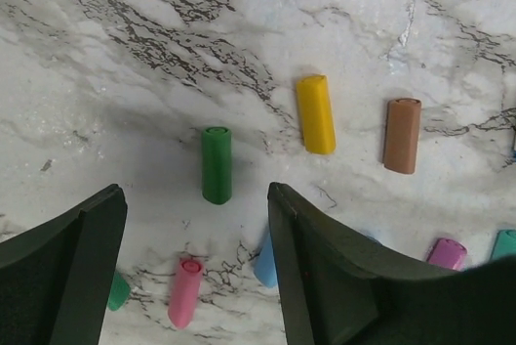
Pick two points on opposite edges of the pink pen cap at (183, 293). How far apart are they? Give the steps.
True size ≈ 1.2 cm
Opposite edges: (173, 291), (197, 296)
Size in the image = √((197 − 173)² + (296 − 291)²) = 25 px
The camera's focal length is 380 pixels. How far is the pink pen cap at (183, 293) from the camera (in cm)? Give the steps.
Distance = focal length × true size / size in the image = 380 × 1.2 / 25 = 18.2 cm
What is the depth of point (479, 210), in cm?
18.3
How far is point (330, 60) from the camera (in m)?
0.153
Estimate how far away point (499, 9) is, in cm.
15.1
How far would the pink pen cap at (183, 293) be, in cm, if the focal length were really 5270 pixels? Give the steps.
Distance = focal length × true size / size in the image = 5270 × 1.2 / 25 = 253.0 cm
